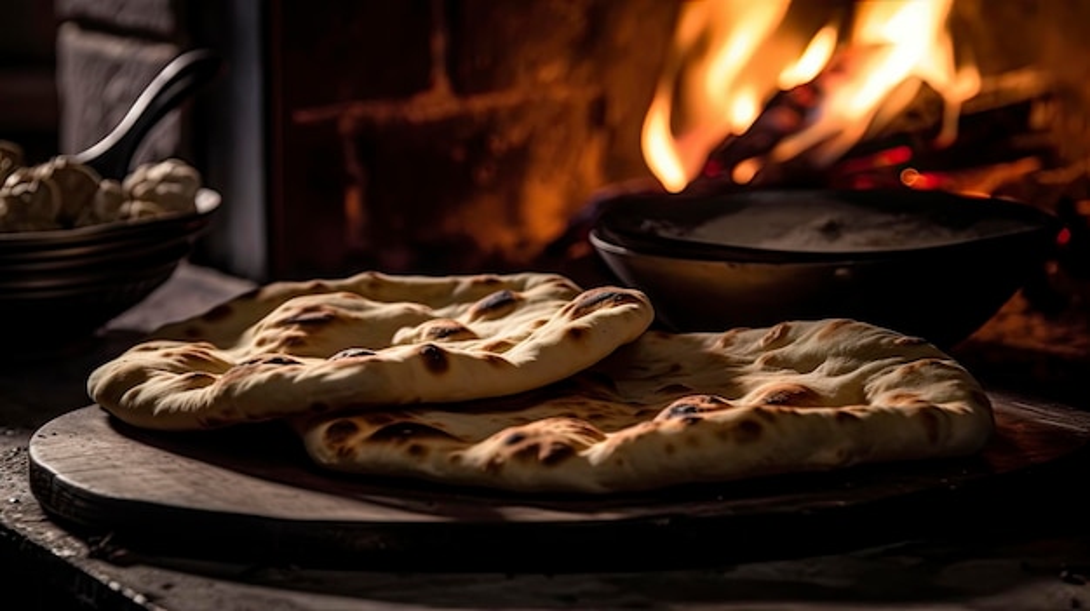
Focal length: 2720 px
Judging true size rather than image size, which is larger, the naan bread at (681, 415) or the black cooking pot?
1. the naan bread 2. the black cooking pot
1
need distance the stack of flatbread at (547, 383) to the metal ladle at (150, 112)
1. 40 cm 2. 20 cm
1
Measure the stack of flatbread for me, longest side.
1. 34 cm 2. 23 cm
1
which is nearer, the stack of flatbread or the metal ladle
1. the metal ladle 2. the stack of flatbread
2
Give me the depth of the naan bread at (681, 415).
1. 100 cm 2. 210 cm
1
